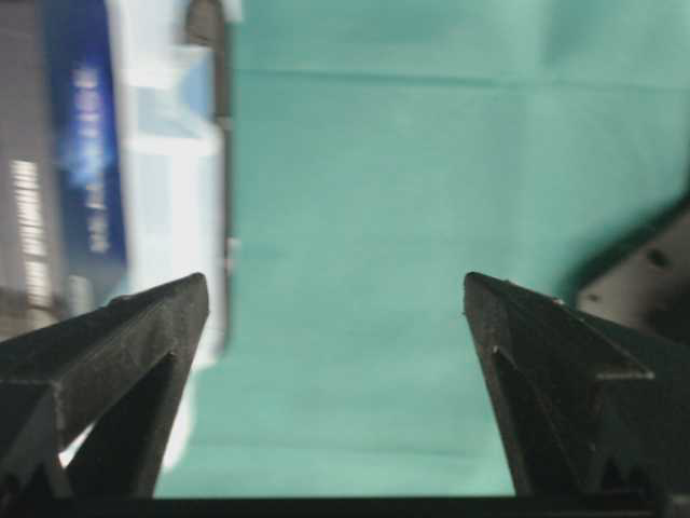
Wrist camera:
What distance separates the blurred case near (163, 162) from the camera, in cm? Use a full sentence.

Measured from the camera, the blurred case near (163, 162) is 21.9 cm away.

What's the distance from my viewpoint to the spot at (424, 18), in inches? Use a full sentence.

The camera is separated from the spot at (424, 18) by 14.0 in.

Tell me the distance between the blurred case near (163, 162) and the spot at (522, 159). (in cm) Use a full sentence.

The spot at (522, 159) lies at a distance from the blurred case near (163, 162) of about 22.7 cm.

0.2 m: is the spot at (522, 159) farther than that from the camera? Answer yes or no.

Yes

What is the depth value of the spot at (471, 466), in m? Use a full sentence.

Seen from the camera, the spot at (471, 466) lies at a depth of 0.467 m.

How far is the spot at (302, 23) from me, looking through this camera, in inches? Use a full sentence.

The estimated depth of the spot at (302, 23) from the camera is 14.1 in.

